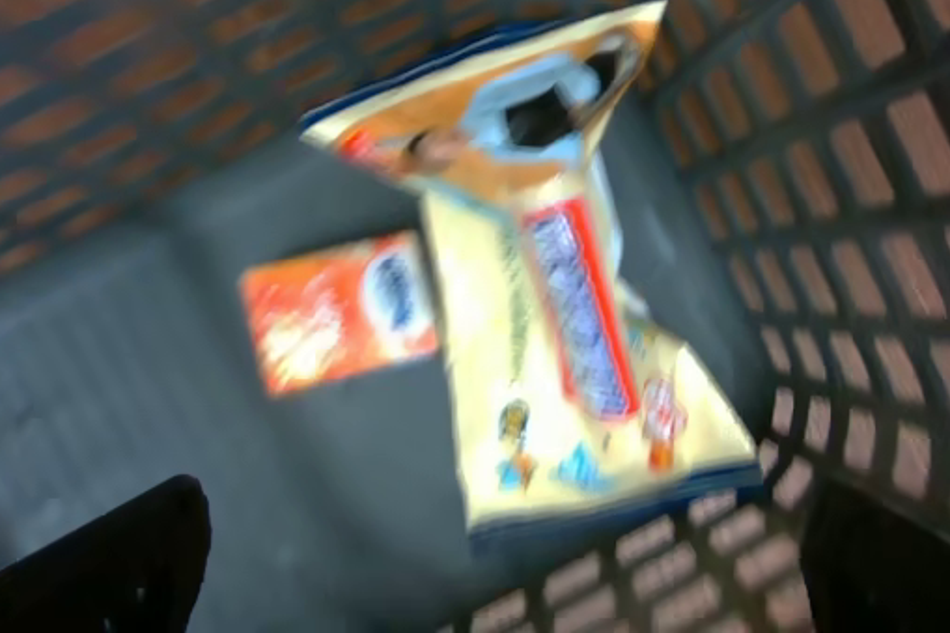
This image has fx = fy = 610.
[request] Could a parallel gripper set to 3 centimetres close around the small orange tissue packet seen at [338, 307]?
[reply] No.
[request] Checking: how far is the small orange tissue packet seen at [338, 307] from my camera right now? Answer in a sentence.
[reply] From the viewpoint of this photo, the small orange tissue packet seen at [338, 307] is 257 millimetres away.
